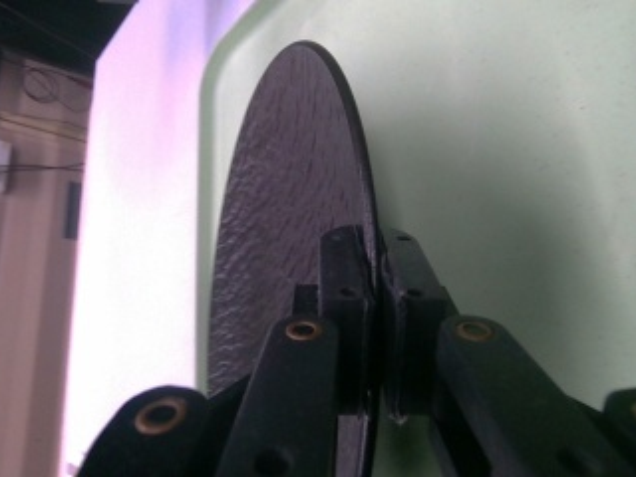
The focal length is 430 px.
What's the z-distance of the surface at 64,191 from the camera? In centimetres, please. Round it. Leave out the unit.
151
What's the camera's distance to the surface at 144,152? In centimetres, please. Round it. Leave out the unit.
43
Tell me if the surface at 46,342 is farther away than the surface at 138,213. (Y/N)
Y
How far from the camera would you say the surface at 159,100 is? In centimetres, please. Round it. Leave out the unit.
42
